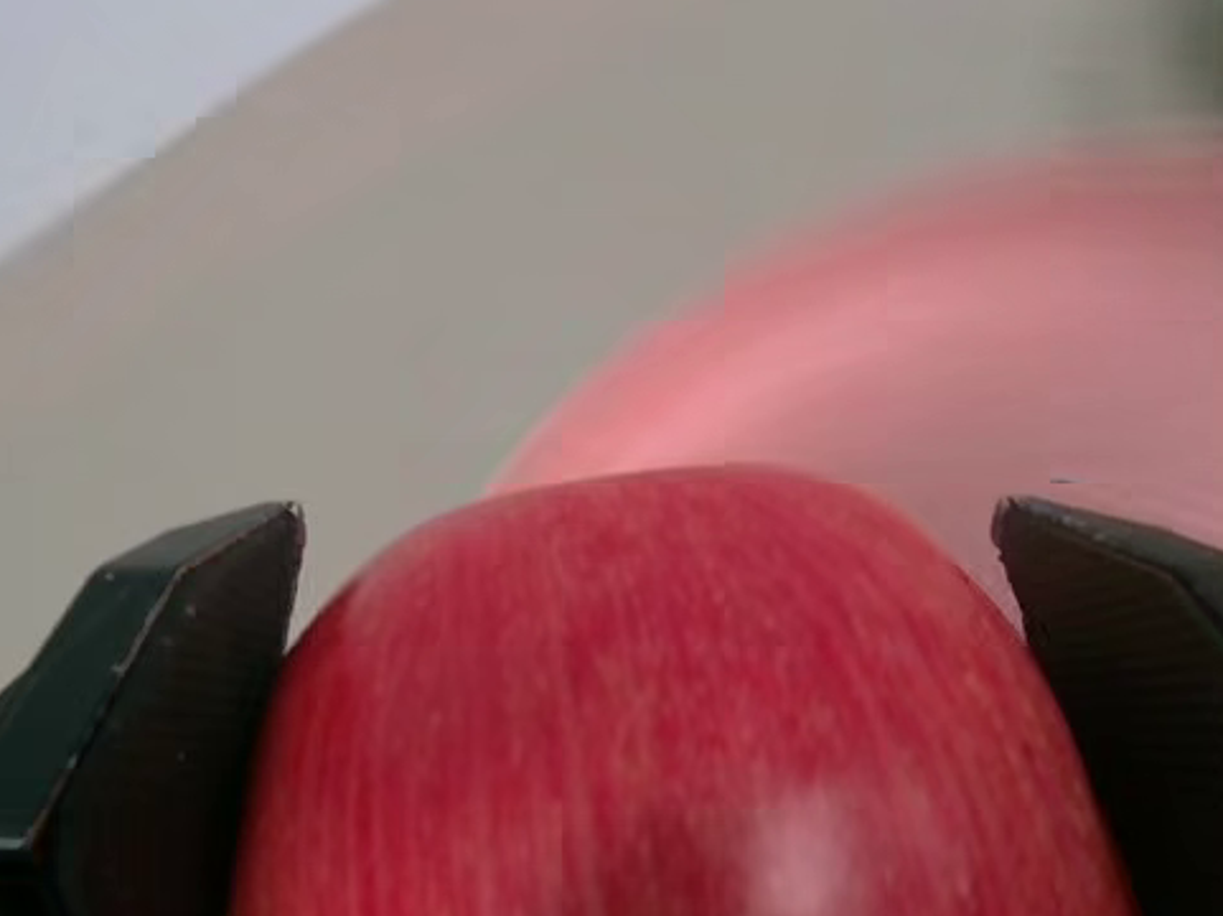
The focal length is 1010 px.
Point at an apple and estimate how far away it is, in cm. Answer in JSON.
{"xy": [667, 762], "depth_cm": 6.4}
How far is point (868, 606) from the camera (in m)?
0.07
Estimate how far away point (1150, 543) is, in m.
0.08
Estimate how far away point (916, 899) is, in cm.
6.2
